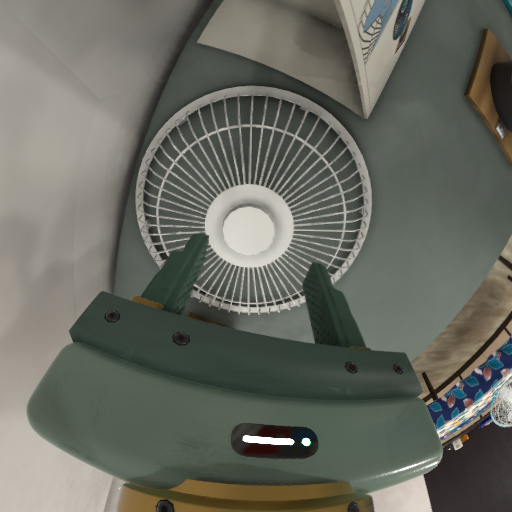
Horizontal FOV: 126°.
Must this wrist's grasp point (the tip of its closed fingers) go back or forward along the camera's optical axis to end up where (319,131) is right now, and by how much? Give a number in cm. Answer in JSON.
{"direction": "forward", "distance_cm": 5.3}

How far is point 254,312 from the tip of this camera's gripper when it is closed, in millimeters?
166

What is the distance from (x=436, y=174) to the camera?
0.701 feet

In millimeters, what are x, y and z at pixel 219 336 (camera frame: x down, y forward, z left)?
(22, 61, 10)

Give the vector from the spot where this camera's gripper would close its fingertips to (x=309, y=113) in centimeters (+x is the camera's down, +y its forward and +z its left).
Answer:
(-14.6, 4.5, -5.2)

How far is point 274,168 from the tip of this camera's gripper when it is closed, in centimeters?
12.0

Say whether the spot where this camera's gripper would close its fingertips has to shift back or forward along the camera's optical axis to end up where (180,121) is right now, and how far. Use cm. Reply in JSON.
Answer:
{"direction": "forward", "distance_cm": 4.4}

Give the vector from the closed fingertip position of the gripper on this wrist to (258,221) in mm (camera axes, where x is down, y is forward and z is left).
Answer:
(-33, 42, -1)

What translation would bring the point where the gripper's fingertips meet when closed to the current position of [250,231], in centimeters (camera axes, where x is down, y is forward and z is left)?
(-2.5, 4.6, 0.6)

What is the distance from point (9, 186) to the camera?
76 mm

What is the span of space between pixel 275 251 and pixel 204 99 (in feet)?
0.541

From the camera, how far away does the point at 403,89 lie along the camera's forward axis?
0.172 m

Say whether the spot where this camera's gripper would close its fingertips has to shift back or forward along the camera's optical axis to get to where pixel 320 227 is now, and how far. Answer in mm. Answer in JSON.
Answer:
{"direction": "forward", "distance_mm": 102}

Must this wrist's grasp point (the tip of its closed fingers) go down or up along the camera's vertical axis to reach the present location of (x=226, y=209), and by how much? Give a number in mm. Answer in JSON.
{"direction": "up", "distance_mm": 44}

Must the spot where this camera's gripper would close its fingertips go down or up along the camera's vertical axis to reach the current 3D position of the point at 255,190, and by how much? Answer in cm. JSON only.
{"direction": "up", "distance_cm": 5.8}

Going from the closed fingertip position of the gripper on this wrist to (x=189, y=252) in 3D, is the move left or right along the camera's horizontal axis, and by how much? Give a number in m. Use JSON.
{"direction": "left", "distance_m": 0.036}

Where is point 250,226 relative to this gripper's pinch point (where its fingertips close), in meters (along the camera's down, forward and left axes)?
(-0.029, 0.044, 0.006)

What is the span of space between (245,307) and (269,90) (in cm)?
25.5

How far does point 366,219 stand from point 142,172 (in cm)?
24.6

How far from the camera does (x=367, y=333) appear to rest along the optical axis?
0.334 metres
